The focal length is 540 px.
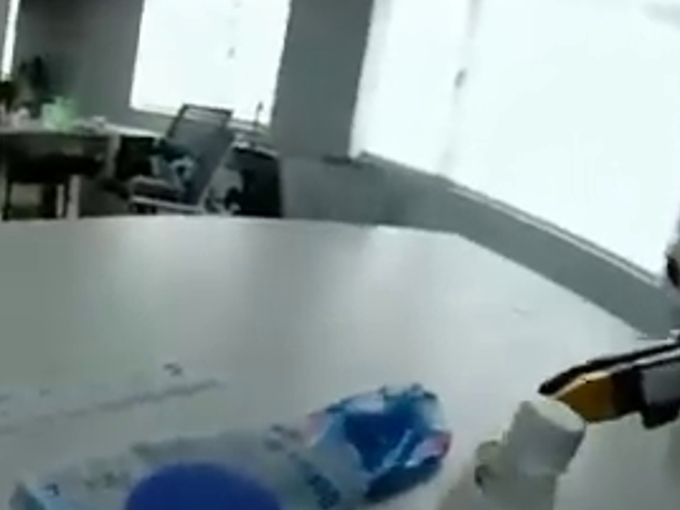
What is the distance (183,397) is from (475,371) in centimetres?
36.4

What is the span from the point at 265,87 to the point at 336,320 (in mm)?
2682

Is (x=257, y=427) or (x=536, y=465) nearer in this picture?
(x=536, y=465)

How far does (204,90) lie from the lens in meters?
3.421

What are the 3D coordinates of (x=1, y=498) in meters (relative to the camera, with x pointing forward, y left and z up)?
(0.259, 0.207, -0.147)

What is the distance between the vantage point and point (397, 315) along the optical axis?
28.86 inches

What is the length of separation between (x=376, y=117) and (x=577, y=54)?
3.519 feet

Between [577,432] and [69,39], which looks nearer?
[577,432]

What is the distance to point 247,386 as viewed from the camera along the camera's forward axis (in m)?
0.465

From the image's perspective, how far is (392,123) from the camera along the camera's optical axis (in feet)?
8.566

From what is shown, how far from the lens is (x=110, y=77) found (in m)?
4.164

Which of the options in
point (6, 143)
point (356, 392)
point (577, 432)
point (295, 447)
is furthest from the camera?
point (6, 143)

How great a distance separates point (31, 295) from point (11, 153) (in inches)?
98.06

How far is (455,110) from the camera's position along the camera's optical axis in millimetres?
2393

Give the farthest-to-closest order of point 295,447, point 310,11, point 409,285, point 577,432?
point 310,11
point 409,285
point 295,447
point 577,432

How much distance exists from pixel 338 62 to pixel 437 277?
2.020m

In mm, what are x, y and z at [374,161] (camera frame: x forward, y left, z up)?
(2668, -182, 468)

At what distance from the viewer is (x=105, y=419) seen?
0.367m

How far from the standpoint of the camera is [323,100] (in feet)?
9.161

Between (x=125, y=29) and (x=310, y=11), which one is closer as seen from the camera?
(x=310, y=11)

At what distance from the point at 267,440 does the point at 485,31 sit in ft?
7.683

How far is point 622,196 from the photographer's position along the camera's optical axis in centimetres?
191.6

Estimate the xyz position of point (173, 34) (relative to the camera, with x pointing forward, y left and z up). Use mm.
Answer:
(3636, 1106, 1682)
